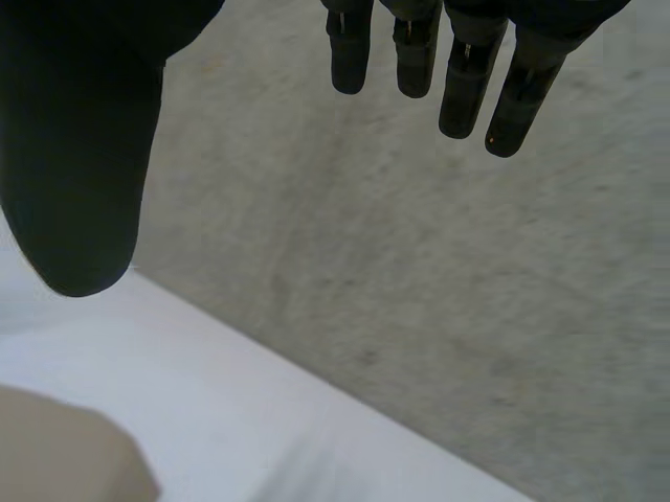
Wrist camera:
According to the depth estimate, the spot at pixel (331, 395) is 64.6cm from the camera.
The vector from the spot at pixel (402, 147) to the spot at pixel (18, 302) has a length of 57.4cm.
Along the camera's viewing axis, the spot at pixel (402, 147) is 63.5cm out.
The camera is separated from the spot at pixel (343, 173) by 66.3cm.
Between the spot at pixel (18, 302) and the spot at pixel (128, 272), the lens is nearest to the spot at pixel (18, 302).
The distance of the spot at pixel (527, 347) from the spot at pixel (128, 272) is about 69.1cm.
